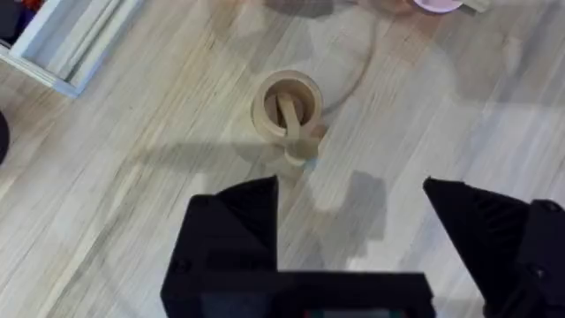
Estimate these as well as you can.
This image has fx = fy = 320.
Is the distance from the camera to the spot at pixel (540,63) greater than the distance to the spoon seen at (296,132)?
A: No B: Yes
Answer:
B: Yes
Depth to the spot at pixel (264,56), please.
A: 52 inches B: 7 inches C: 26 inches D: 13 inches
Answer:
D: 13 inches
Say the depth of the spot at pixel (374,87).
A: 28 inches B: 14 inches
Answer:
B: 14 inches
How far does the camera sit from the spot at pixel (446,155)?
A: 24 inches B: 14 inches
Answer:
B: 14 inches
If I'm looking through this camera, how far away is the spot at pixel (167,152)?
A: 7 inches B: 13 inches
Answer:
B: 13 inches
Estimate depth: the spot at pixel (404,103).
A: 14 inches B: 27 inches
Answer:
A: 14 inches
i need the depth for the spot at pixel (342,37)
A: 13 inches B: 20 inches
Answer:
A: 13 inches
